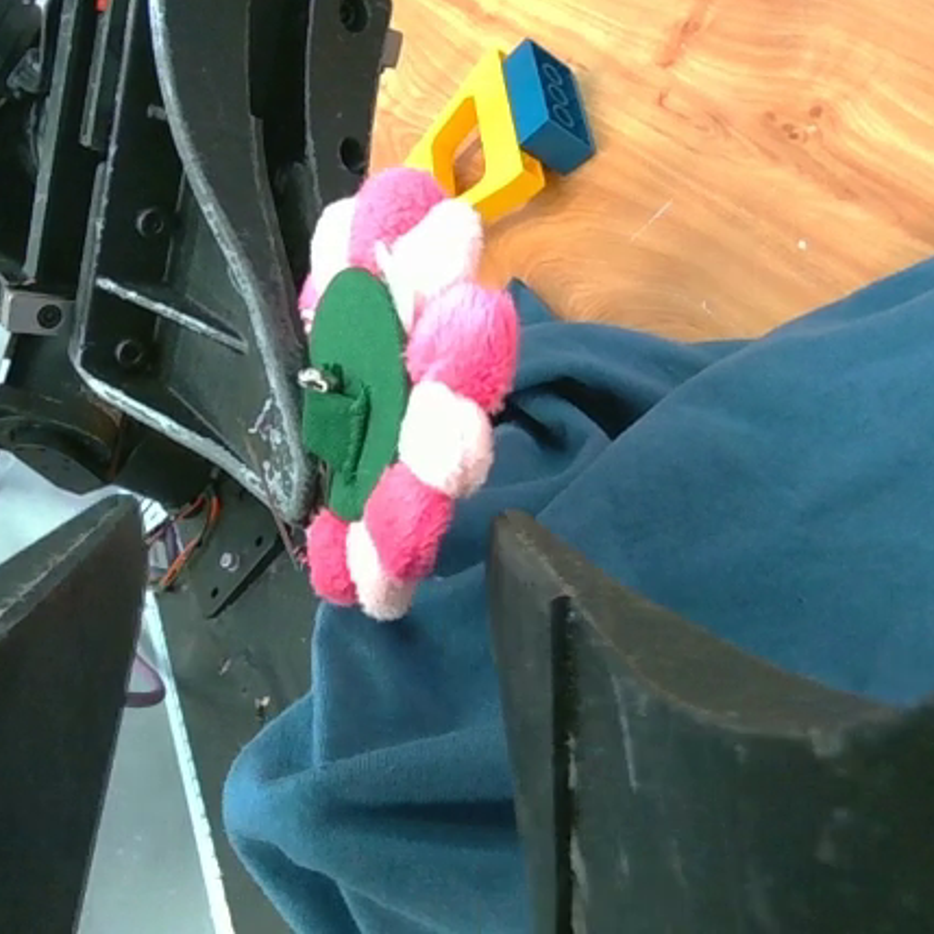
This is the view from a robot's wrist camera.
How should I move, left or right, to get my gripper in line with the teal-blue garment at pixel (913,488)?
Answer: right
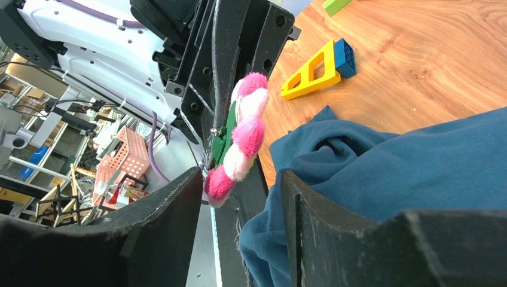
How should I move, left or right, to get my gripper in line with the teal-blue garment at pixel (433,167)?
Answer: right
